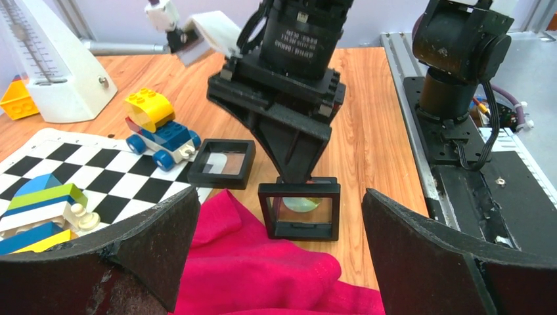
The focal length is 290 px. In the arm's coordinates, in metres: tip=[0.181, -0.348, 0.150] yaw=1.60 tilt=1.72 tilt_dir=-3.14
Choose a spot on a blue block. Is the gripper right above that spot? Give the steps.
Blue block: at (43, 182)
Going straight down, the gripper lands at: (297, 275)
Gap right in the picture: about -0.295 m
Gap up in the picture: about 0.129 m
Picture right, in the arm's axes = (cos(yaw), sin(yaw)) = (cos(1.60), sin(1.60)) = (-0.029, 1.000)
Picture up, in the arm's axes = (-sin(yaw), cos(yaw)) = (-1.000, -0.029)
Move = gap right * picture right + gap up * picture up = -0.295 * (-0.029, 1.000) + 0.129 * (-1.000, -0.029) = (-0.120, -0.299) m
New position = tip + move = (0.181, -0.348) + (-0.120, -0.299) = (0.061, -0.647) m
Length of the move = sqrt((-0.120)^2 + (-0.299)^2) = 0.322 m
Lined up (within 0.02 m)? 0.322 >= 0.02, so no
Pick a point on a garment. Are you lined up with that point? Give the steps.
Garment: at (250, 275)
Going straight down, the gripper lands at: (297, 275)
Gap right in the picture: about -0.038 m
Gap up in the picture: about 0.005 m
Picture right, in the arm's axes = (cos(yaw), sin(yaw)) = (cos(1.60), sin(1.60)) = (-0.029, 1.000)
Picture up, in the arm's axes = (-sin(yaw), cos(yaw)) = (-1.000, -0.029)
Move = gap right * picture right + gap up * picture up = -0.038 * (-0.029, 1.000) + 0.005 * (-1.000, -0.029) = (-0.004, -0.038) m
New position = tip + move = (0.181, -0.348) + (-0.004, -0.038) = (0.177, -0.386) m
Length of the move = sqrt((-0.004)^2 + (-0.038)^2) = 0.038 m
Lined up (within 0.02 m)? 0.038 >= 0.02, so no
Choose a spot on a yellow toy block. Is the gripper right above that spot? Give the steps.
Yellow toy block: at (150, 108)
Going straight down, the gripper lands at: (297, 275)
Gap right in the picture: about -0.163 m
Gap up in the picture: about 0.189 m
Picture right, in the arm's axes = (cos(yaw), sin(yaw)) = (cos(1.60), sin(1.60)) = (-0.029, 1.000)
Picture up, in the arm's axes = (-sin(yaw), cos(yaw)) = (-1.000, -0.029)
Move = gap right * picture right + gap up * picture up = -0.163 * (-0.029, 1.000) + 0.189 * (-1.000, -0.029) = (-0.184, -0.168) m
New position = tip + move = (0.181, -0.348) + (-0.184, -0.168) = (-0.003, -0.516) m
Length of the move = sqrt((-0.184)^2 + (-0.168)^2) = 0.249 m
Lined up (within 0.02 m)? 0.249 >= 0.02, so no
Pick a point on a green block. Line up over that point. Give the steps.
Green block: at (68, 189)
Going straight down, the gripper lands at: (297, 275)
Gap right in the picture: about -0.257 m
Gap up in the picture: about 0.115 m
Picture right, in the arm's axes = (cos(yaw), sin(yaw)) = (cos(1.60), sin(1.60)) = (-0.029, 1.000)
Picture up, in the arm's axes = (-sin(yaw), cos(yaw)) = (-1.000, -0.029)
Move = gap right * picture right + gap up * picture up = -0.257 * (-0.029, 1.000) + 0.115 * (-1.000, -0.029) = (-0.108, -0.260) m
New position = tip + move = (0.181, -0.348) + (-0.108, -0.260) = (0.073, -0.608) m
Length of the move = sqrt((-0.108)^2 + (-0.260)^2) = 0.282 m
Lined up before the move (within 0.02 m)? 0.282 >= 0.02, so no
